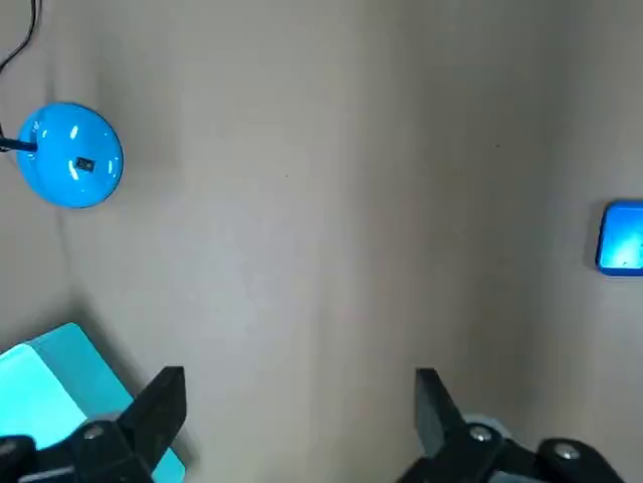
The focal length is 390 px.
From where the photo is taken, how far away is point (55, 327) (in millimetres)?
590

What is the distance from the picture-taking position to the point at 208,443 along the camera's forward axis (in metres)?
0.626

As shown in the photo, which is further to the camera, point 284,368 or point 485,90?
point 284,368

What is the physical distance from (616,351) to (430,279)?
320mm

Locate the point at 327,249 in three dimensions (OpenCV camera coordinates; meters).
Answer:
(0.006, 0.003, 0.571)

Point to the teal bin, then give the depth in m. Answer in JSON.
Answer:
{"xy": [45, 397], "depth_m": 0.539}

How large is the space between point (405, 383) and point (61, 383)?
482 millimetres

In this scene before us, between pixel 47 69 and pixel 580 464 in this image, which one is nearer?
pixel 580 464

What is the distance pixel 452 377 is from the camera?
1.996ft

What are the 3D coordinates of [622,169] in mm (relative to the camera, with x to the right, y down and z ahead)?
(429, -111, 554)

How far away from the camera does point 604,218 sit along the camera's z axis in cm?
56.0

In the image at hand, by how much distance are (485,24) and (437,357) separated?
1.571 ft

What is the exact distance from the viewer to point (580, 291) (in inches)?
23.06

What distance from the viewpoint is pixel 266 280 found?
1.899 feet

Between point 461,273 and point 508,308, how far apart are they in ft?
0.308

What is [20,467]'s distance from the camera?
9.0cm

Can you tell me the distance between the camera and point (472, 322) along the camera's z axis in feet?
1.943

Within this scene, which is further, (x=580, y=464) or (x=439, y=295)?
(x=439, y=295)
